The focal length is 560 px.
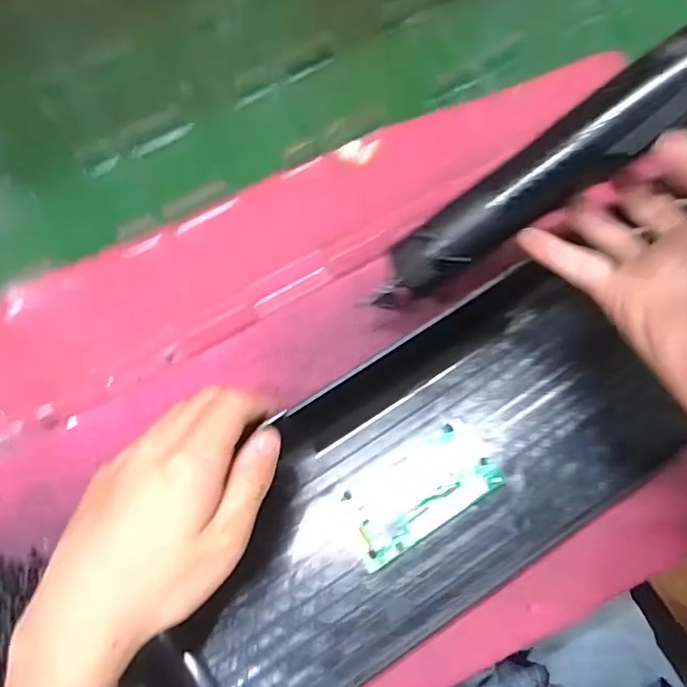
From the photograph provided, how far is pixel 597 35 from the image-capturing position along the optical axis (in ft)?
1.411

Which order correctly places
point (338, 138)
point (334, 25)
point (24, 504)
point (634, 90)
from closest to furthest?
point (634, 90) → point (24, 504) → point (338, 138) → point (334, 25)

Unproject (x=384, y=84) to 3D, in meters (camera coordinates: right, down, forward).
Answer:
(0.034, -0.177, 0.440)

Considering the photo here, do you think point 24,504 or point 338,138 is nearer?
point 24,504

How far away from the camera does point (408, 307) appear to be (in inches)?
14.38

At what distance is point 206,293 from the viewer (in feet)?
1.257

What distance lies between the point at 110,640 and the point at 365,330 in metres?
0.217

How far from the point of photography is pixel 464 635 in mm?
282

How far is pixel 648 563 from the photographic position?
0.922 feet

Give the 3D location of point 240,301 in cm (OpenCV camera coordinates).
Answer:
(-6.2, -2.2, 37.8)

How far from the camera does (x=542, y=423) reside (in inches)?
12.55

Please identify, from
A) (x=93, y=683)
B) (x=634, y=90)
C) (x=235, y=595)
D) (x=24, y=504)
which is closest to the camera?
(x=93, y=683)

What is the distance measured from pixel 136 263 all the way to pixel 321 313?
0.124m

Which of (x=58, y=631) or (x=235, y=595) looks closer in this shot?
(x=58, y=631)

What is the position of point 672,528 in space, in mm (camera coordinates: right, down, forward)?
(190, 106, 285)

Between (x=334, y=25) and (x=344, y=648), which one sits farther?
(x=334, y=25)

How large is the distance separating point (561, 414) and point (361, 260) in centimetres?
16.1

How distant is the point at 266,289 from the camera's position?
0.379 metres

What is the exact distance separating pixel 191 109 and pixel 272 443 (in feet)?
0.882

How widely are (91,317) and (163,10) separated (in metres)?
0.247

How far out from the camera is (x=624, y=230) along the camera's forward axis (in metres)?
0.293

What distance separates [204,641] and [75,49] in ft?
1.392

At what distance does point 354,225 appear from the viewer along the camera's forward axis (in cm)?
39.1
